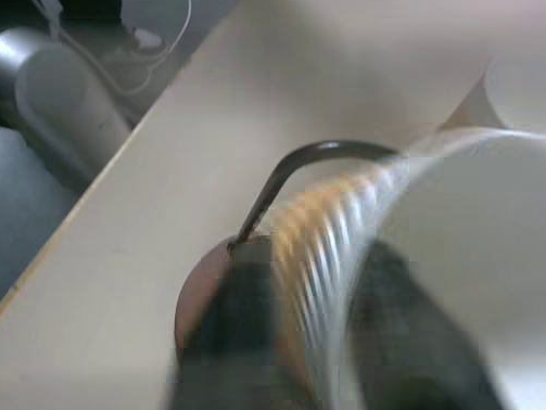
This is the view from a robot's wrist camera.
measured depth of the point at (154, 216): 24.1 cm
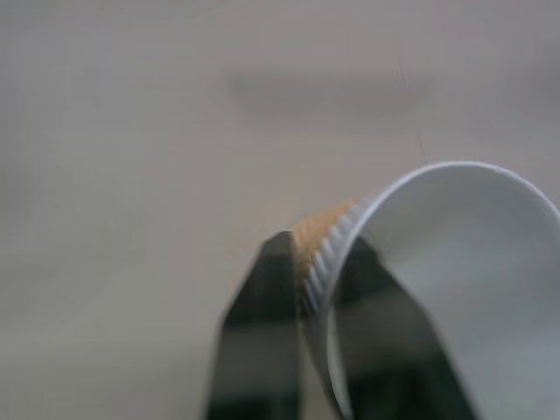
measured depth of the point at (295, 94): 18.0 cm
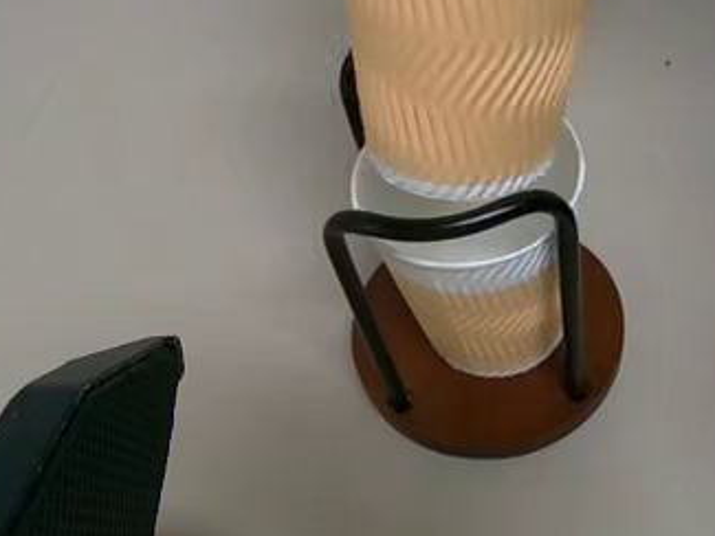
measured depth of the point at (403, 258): 25.1 cm
